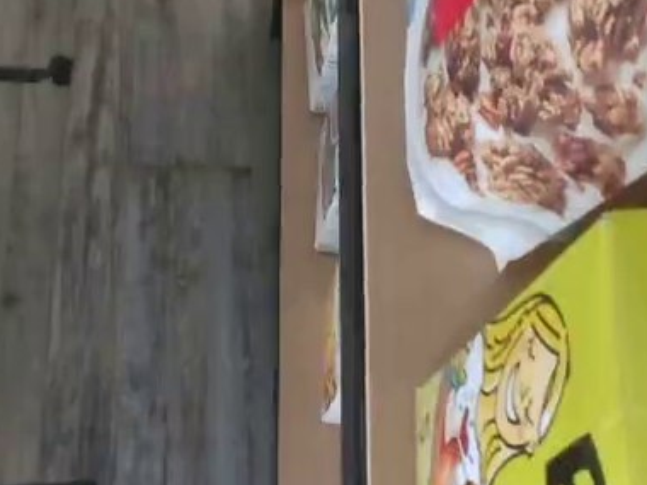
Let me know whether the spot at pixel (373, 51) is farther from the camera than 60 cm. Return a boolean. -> false
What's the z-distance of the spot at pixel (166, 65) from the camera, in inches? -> about 46.9 in
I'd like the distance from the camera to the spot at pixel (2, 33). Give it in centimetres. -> about 119.2 cm
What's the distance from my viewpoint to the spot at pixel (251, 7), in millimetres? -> about 1234 mm
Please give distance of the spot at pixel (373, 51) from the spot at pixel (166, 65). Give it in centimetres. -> about 85.1 cm
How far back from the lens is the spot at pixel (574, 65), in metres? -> about 0.257 m
